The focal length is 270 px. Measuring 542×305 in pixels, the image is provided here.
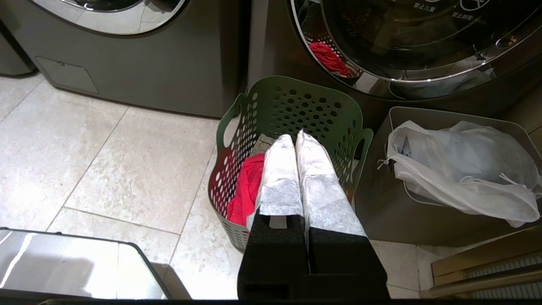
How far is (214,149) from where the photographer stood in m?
0.888

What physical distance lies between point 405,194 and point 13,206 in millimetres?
966

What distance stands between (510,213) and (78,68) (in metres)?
1.118

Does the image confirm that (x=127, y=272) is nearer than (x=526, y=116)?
Yes

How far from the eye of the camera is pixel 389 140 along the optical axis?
57.9 centimetres

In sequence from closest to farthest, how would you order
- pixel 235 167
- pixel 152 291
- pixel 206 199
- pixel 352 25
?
pixel 152 291 → pixel 352 25 → pixel 235 167 → pixel 206 199

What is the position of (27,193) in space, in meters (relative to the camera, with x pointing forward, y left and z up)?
(0.738, 0.664, -0.115)

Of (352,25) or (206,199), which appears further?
(206,199)

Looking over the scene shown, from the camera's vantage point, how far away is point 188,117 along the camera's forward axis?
94.5 centimetres

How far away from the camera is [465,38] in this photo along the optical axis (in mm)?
541

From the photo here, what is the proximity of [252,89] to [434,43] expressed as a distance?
15.60 inches

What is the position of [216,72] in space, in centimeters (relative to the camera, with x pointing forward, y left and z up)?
(77.3, 15.5, 22.5)

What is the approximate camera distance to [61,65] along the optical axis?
824 millimetres

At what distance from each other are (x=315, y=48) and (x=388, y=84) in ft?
0.631

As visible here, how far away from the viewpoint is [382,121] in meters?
0.745

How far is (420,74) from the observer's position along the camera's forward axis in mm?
616

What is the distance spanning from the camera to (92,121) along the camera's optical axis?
0.891 meters

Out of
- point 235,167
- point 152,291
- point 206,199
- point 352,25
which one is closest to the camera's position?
point 152,291

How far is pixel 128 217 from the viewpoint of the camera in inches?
28.94

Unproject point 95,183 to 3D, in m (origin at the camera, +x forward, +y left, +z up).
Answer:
(0.776, 0.504, -0.091)

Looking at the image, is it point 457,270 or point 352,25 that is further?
point 457,270

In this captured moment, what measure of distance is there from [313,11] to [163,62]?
1.444 feet

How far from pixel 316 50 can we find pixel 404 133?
0.876ft
